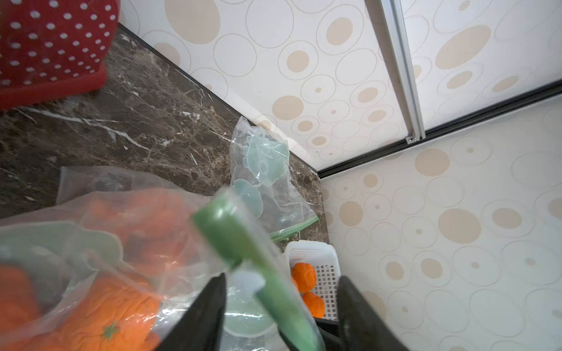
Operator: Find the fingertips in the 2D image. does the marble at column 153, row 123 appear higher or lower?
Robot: The marble at column 153, row 123 is higher in the 2D image.
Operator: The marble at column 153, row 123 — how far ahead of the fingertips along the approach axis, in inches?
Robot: About 12 in along the axis.
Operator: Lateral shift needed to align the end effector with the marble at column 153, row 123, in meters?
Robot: 0.23 m left, approximately.
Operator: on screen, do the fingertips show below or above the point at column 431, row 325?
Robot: The fingertips appear above the point at column 431, row 325 in the photo.
